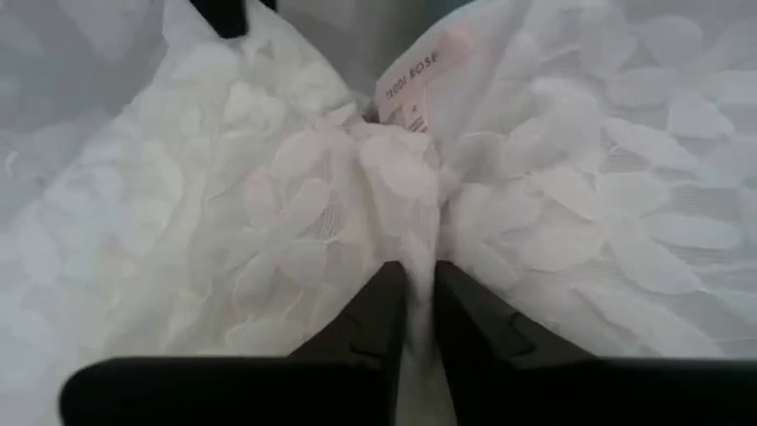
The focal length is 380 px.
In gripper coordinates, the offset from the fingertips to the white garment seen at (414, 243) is 1 millimeter left, 9 millimeters up and 4 millimeters forward.
